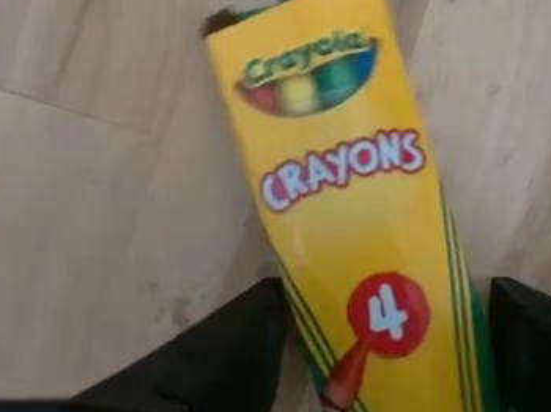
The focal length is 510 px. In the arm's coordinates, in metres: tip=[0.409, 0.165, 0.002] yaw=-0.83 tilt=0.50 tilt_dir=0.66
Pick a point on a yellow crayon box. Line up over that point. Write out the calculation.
Yellow crayon box: pixel (358, 224)
Going straight down, the gripper lands at: (386, 293)
Error right in the image ≈ -0.008 m
Error up in the image ≈ 0.012 m
Image right, in the arm's axes = (cos(yaw), sin(yaw)) = (cos(-0.83), sin(-0.83)) = (0.675, -0.738)
Image up, in the arm's axes = (-sin(yaw), cos(yaw)) = (0.738, 0.675)
Move = error right × image right + error up × image up = -0.008 × (0.675, -0.738) + 0.012 × (0.738, 0.675) = (0.003, 0.014) m
Goal = tip + move = (0.409, 0.165) + (0.003, 0.014) = (0.412, 0.179) m
Distance to move = √(0.003² + 0.014²) = 0.014 m
Lined up before the move (within 0.02 m)? 0.014 < 0.02, so yes
